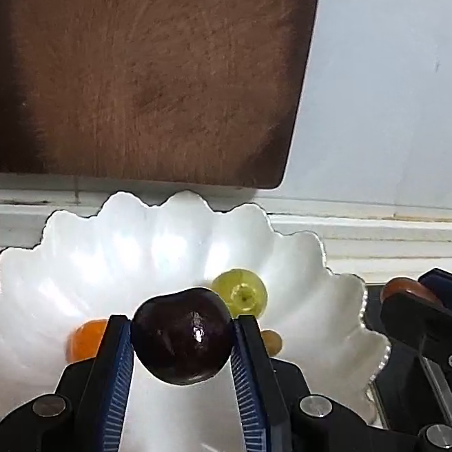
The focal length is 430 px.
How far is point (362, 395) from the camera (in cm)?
23.5
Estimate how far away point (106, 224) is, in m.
0.369
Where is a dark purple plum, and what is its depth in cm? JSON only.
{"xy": [183, 345], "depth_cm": 10.6}
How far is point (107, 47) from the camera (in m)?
0.293
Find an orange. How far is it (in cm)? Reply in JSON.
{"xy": [87, 338], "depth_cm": 28.1}
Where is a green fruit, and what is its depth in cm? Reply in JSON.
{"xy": [240, 290], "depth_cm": 32.0}
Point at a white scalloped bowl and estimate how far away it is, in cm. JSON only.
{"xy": [331, 302], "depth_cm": 32.0}
